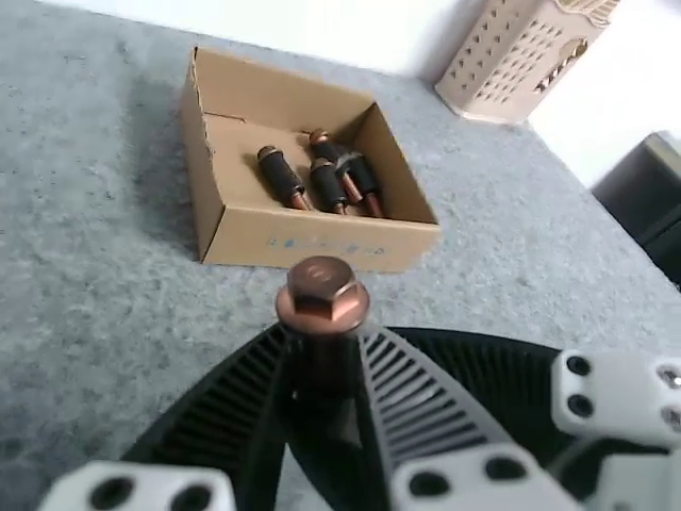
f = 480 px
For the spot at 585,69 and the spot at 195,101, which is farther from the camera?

the spot at 585,69

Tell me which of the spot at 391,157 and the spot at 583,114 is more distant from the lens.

the spot at 583,114

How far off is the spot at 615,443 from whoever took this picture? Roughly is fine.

10 centimeters

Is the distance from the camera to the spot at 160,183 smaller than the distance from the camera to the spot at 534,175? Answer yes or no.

yes

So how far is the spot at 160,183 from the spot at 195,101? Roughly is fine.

6 centimeters

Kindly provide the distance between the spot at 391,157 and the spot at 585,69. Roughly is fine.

52 centimeters

